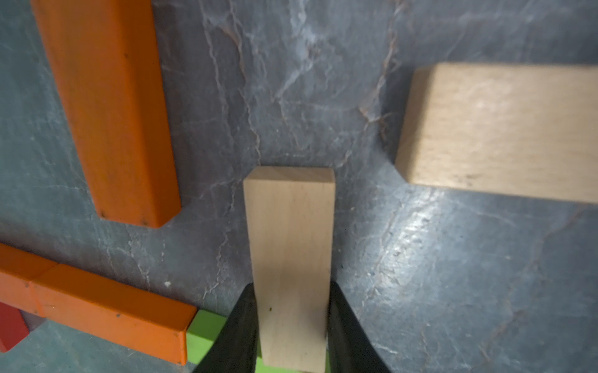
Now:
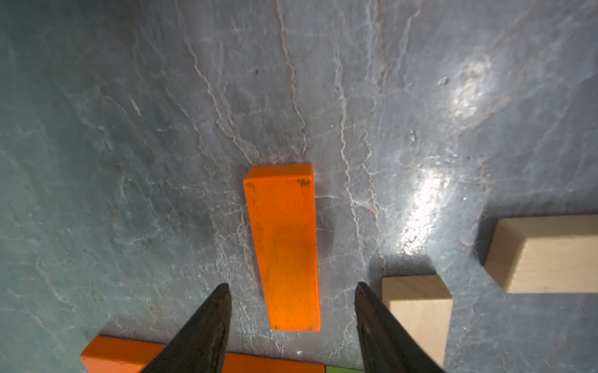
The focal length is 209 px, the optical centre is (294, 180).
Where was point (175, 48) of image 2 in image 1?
out of view
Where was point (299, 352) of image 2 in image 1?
[167, 284]
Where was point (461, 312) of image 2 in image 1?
[366, 246]
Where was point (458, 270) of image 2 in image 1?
[360, 168]
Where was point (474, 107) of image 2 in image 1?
out of view
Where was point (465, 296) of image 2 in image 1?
[370, 217]
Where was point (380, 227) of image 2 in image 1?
[247, 72]
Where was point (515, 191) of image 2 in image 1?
[442, 14]
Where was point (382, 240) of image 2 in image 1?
[251, 98]
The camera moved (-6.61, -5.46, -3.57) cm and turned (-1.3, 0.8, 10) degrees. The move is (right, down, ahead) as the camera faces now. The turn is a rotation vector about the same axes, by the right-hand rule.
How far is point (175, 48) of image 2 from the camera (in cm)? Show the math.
Match in image 1: out of view, so can't triangulate
Depth ≈ 8.3 cm
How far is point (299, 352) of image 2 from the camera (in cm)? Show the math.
Match in image 1: (167, 284)
Lens distortion: small, but non-square pixels can throw off triangulation
Depth ≈ 15.3 cm
